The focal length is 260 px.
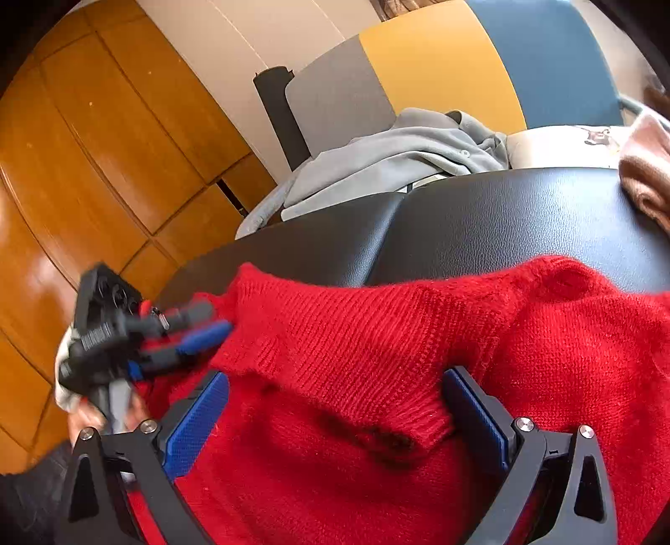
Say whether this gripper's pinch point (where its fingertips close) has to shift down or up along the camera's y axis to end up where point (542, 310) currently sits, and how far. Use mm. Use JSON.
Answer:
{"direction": "up", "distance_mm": 29}

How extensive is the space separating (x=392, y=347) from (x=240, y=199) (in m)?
1.296

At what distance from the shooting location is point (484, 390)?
9.7 centimetres

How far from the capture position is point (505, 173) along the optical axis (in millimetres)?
214

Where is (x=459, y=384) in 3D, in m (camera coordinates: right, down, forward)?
(0.052, 0.037, 0.093)

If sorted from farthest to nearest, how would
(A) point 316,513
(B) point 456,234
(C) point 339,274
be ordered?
(C) point 339,274, (B) point 456,234, (A) point 316,513

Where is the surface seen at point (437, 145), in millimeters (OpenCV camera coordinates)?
(235, -334, 480)

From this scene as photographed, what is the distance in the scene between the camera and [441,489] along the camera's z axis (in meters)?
0.075

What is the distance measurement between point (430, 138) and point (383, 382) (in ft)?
1.977

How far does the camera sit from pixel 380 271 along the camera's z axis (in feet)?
0.706

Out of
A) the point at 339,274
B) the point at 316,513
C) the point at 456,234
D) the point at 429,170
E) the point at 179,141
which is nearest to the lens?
the point at 316,513

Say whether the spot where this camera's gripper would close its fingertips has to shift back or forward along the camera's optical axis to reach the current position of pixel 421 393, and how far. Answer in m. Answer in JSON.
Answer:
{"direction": "back", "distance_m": 0.024}

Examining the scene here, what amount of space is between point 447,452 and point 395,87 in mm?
842

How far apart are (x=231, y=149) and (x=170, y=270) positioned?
0.722 meters

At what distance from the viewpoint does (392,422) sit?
0.096 metres

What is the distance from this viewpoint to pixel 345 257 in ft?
0.854

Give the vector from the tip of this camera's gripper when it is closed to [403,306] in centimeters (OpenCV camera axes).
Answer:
(3.6, -3.0, 0.4)

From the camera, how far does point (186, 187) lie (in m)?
0.982

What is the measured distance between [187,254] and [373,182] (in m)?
0.866

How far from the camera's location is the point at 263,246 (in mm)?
424

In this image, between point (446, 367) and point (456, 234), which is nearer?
point (446, 367)

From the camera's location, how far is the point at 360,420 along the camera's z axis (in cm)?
10.4

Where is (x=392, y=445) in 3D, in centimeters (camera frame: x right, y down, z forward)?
(2.5, 6.4, 9.4)

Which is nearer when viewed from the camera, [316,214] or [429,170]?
[316,214]

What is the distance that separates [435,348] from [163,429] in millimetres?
118

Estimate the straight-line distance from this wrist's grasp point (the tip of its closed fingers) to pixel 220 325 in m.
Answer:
0.140

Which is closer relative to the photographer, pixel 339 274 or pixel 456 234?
pixel 456 234
